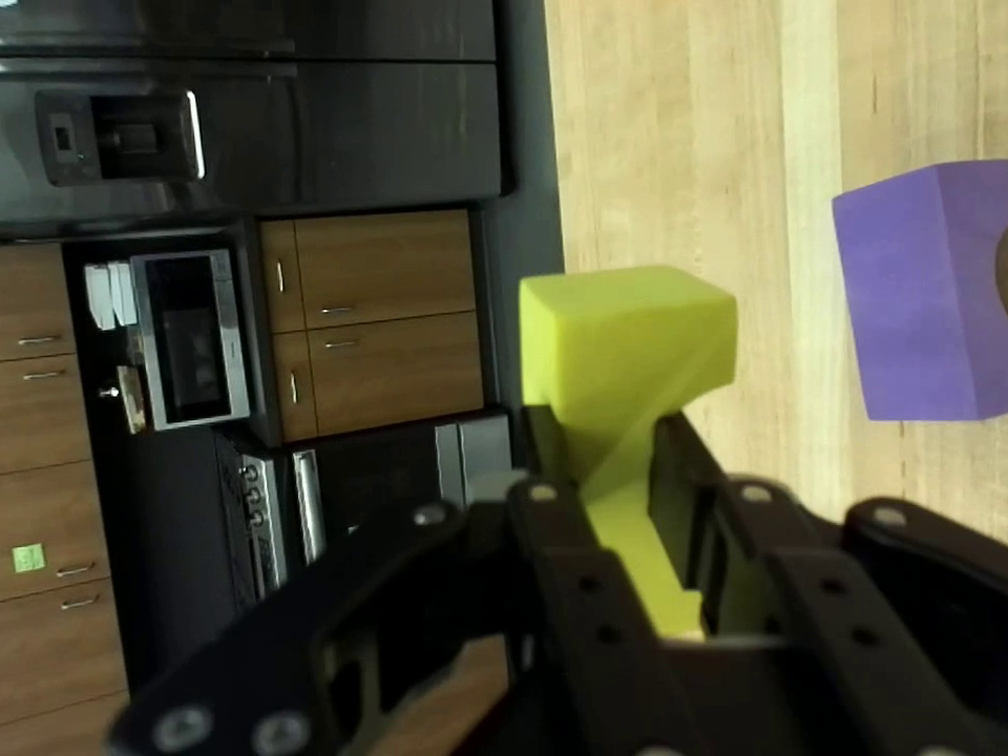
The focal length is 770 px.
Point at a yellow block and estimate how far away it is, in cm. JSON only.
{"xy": [624, 342], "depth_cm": 15.2}
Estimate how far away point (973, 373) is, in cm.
22.6
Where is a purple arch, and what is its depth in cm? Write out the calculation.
Position in the image: (929, 303)
Opposite edges: (922, 168), (964, 420)
Apparent size = √((964 - 922)² + (420 - 168)²) = 255 px
Actual size ≈ 7.6 cm
Depth = focal length · actual size / apparent size = 770 · 7.6 / 255 = 22.9 cm
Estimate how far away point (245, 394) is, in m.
2.54
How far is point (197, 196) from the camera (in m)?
2.15
